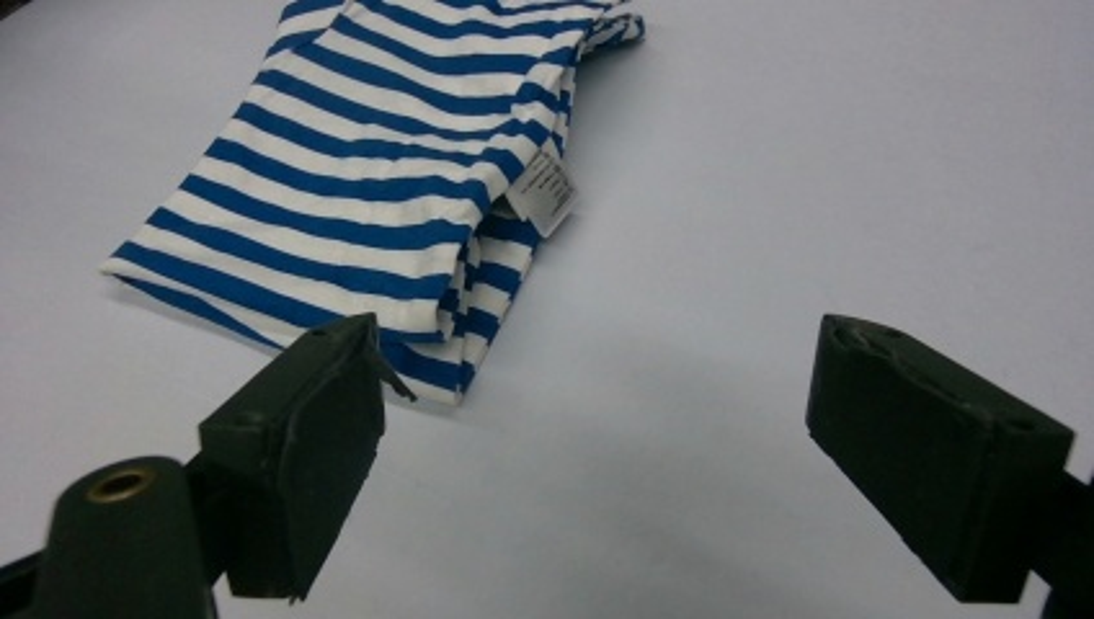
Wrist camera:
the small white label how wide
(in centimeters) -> About 2.2cm
